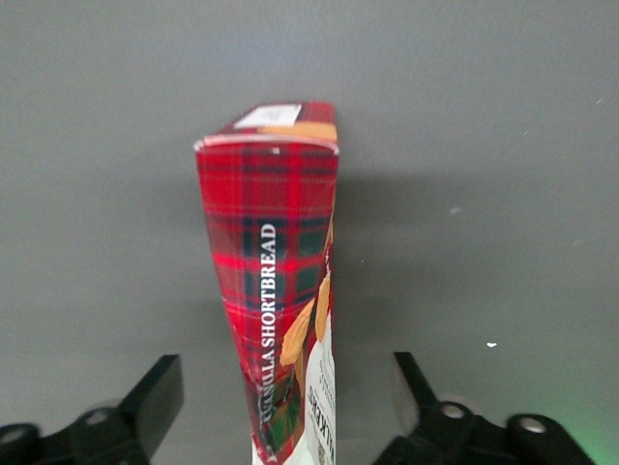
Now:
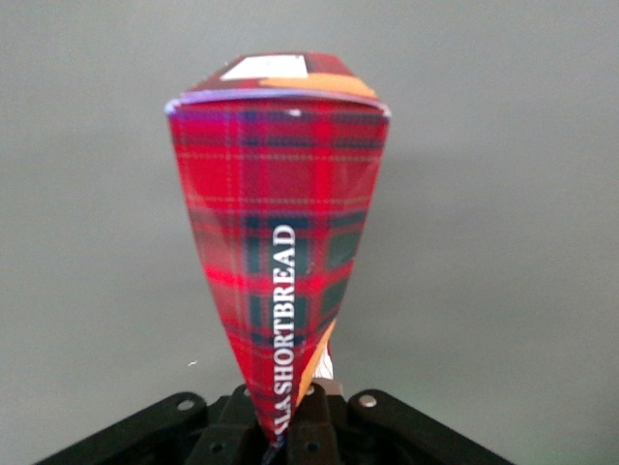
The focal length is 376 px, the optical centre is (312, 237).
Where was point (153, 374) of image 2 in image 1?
hidden
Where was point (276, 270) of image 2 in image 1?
moved
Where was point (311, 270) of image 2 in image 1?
moved
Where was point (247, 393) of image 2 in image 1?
on the gripper
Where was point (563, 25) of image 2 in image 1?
out of view
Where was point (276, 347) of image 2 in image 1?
moved
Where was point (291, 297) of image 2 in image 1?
moved
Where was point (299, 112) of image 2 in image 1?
moved
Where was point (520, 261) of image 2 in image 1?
out of view
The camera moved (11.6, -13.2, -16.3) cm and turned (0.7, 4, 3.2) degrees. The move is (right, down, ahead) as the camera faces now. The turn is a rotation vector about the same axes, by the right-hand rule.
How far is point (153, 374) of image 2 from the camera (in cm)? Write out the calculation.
In image 1: hidden, so can't triangulate
Depth by eye: about 39.6 cm
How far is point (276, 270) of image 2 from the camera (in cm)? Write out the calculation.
In image 1: it moved, so can't triangulate
Depth by eye: about 7.0 cm
